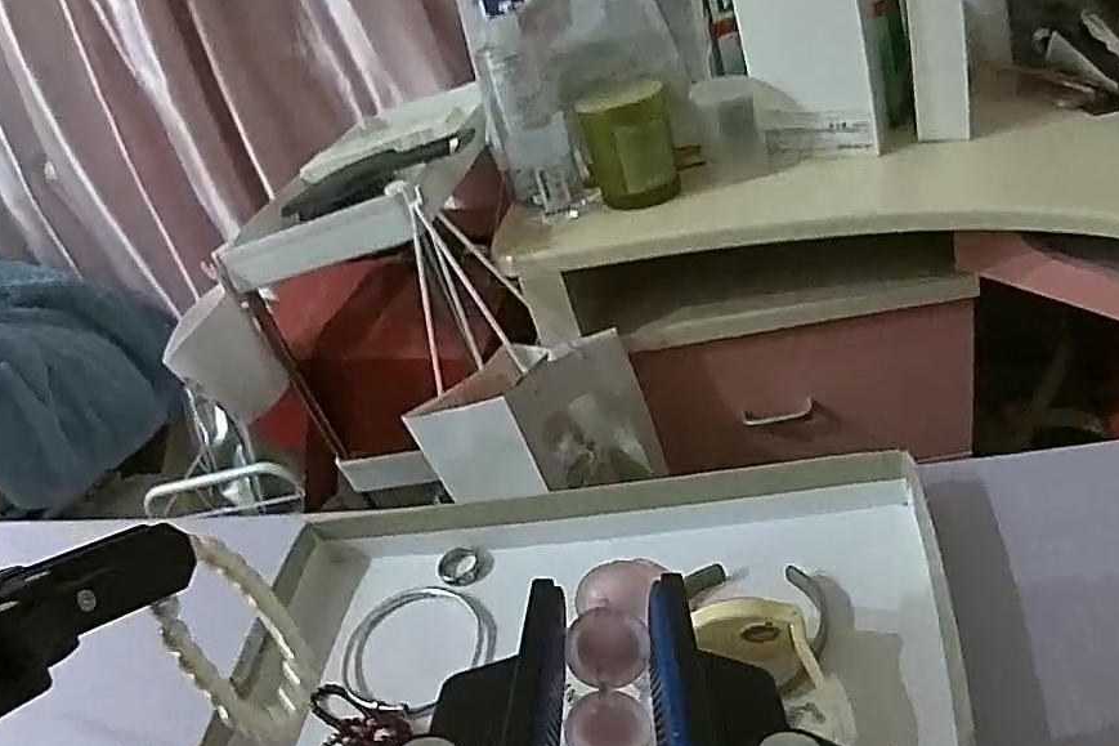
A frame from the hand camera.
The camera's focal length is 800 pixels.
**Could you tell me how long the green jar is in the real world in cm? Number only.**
10.3

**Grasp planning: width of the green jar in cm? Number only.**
7.2

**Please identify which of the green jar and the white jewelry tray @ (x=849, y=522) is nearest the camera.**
white jewelry tray

